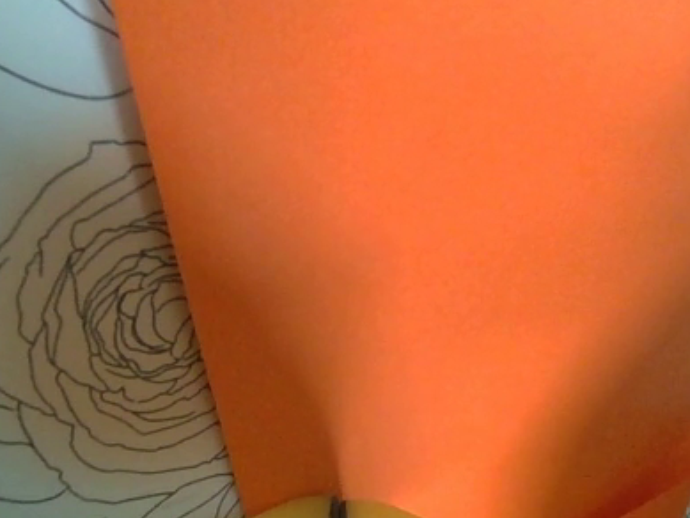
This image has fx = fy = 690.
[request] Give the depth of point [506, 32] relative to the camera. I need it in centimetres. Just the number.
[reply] 8.6
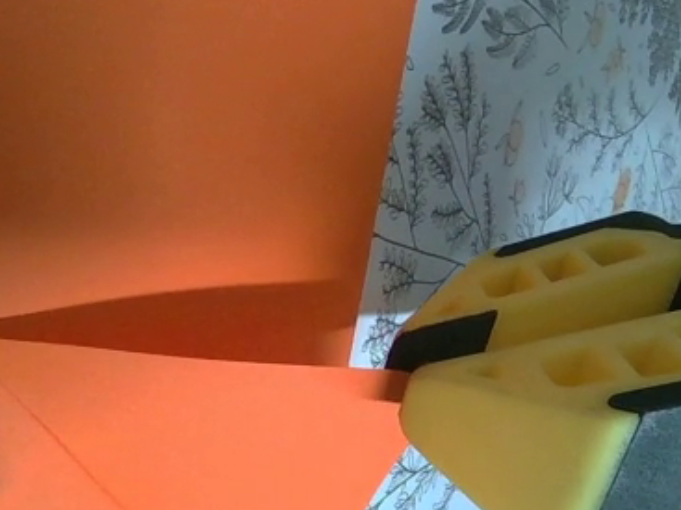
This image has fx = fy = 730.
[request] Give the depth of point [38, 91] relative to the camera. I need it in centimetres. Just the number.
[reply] 9.6
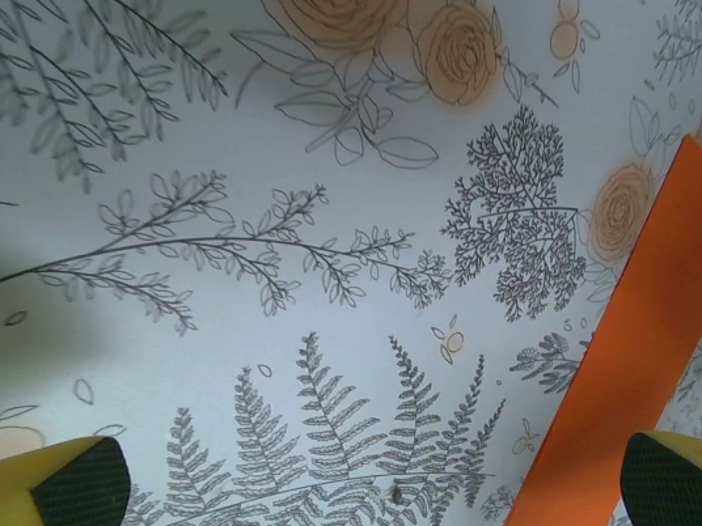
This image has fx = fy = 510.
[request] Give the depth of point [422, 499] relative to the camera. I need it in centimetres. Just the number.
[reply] 18.7
